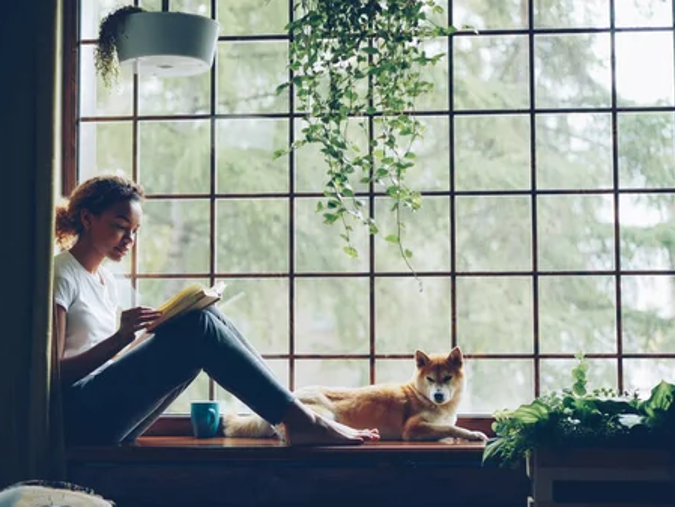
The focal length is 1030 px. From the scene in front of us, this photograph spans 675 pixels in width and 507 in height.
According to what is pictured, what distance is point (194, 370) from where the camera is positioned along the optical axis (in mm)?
2776

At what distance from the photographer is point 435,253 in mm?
3185

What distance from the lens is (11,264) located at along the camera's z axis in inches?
110

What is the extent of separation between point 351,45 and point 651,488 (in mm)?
1467

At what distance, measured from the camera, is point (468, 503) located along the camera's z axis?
2749 millimetres

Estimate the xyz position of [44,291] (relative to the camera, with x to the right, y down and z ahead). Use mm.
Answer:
(-799, 102, 2786)

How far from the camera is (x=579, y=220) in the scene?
3.17 metres

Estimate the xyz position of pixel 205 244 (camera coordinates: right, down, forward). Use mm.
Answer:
(-415, -28, 3220)

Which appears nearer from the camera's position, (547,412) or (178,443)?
(547,412)

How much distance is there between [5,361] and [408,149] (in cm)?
130

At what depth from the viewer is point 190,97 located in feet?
10.7

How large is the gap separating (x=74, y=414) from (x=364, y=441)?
2.62 ft

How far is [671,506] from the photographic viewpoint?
2343mm

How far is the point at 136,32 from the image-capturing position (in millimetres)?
3010

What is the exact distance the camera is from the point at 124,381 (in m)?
2.74

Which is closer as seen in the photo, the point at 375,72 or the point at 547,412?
the point at 547,412

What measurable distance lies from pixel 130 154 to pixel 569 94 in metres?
1.38

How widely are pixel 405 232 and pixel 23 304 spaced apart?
3.79 ft

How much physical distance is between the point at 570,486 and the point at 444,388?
23.0 inches

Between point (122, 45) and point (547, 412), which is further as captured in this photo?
point (122, 45)

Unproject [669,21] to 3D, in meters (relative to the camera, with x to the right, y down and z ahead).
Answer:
(1.02, -0.71, 3.18)
